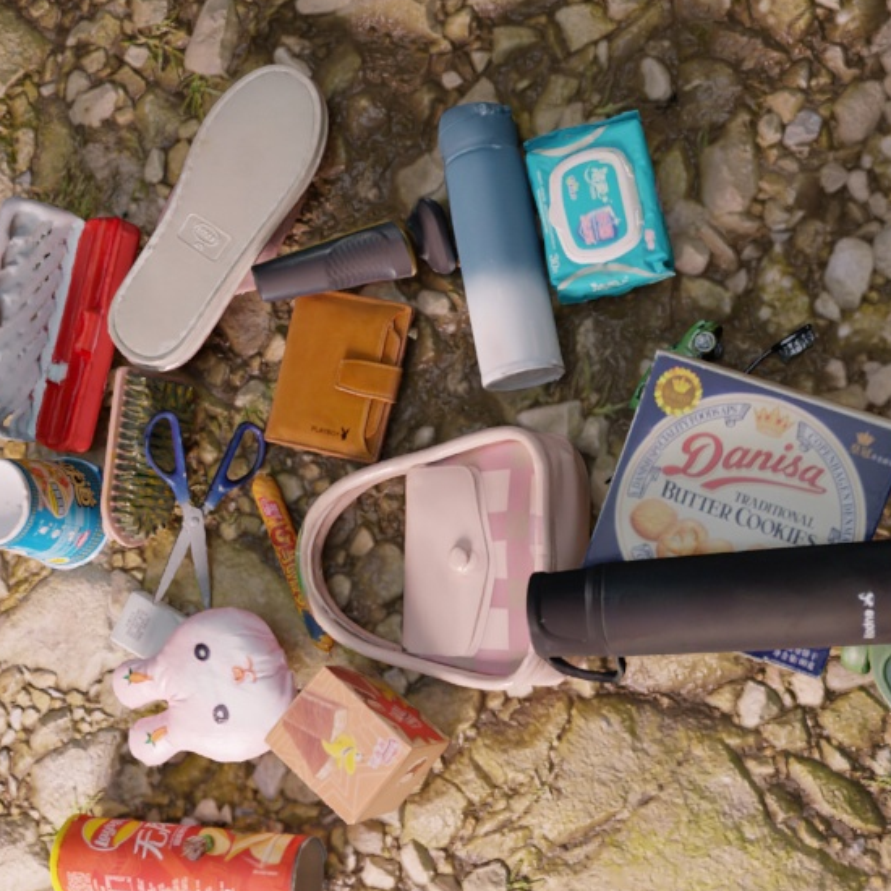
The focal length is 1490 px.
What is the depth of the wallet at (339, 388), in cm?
118.6
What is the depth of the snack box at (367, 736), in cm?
113.0
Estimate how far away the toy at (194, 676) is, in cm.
117.3
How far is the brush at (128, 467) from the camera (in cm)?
122.8
